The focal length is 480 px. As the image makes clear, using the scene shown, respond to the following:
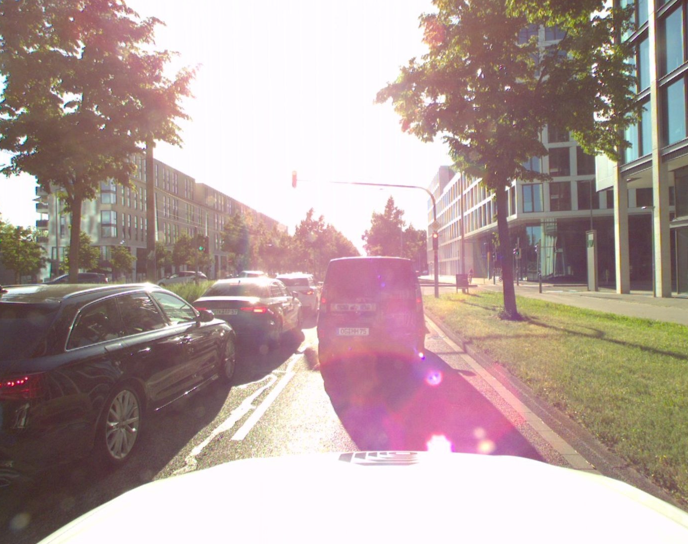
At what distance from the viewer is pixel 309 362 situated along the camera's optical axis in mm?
8166

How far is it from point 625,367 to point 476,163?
24.8 feet

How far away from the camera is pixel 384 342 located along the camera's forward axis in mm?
7482

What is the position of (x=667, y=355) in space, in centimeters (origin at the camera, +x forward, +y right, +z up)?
(735, 514, -131)

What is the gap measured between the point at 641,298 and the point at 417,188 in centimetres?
1193

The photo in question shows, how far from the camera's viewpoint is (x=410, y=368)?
298 inches

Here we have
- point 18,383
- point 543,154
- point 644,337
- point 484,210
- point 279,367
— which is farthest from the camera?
point 484,210

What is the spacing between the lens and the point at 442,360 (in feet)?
26.9

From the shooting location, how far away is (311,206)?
70221mm

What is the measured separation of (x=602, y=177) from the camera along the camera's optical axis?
1243 inches

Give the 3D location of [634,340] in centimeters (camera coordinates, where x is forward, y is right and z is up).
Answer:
(888, 554, -129)

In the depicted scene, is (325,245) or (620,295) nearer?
(620,295)

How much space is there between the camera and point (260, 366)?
7.98 metres

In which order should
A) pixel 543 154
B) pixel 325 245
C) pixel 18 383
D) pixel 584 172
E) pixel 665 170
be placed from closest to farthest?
pixel 18 383 → pixel 543 154 → pixel 665 170 → pixel 584 172 → pixel 325 245

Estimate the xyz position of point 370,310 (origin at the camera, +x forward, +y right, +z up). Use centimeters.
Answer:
(760, 45, -61)

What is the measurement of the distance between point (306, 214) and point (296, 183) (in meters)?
46.5

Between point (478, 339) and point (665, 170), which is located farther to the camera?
point (665, 170)

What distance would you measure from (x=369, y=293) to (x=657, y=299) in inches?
796

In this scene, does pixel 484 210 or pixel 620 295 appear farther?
pixel 484 210

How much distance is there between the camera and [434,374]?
7054 millimetres

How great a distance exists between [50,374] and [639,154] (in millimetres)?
29703

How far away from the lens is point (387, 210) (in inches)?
2708

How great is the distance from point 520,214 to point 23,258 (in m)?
46.3
